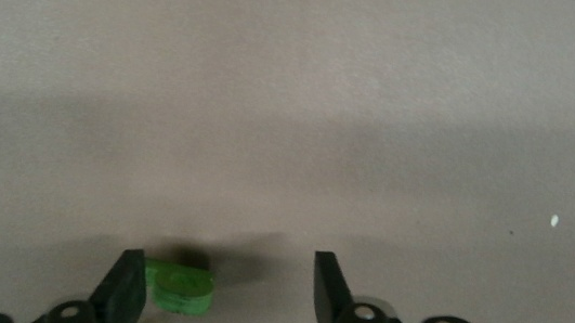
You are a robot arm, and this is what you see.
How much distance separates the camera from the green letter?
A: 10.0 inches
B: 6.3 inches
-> B
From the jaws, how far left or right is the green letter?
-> 0.7 inches to the left
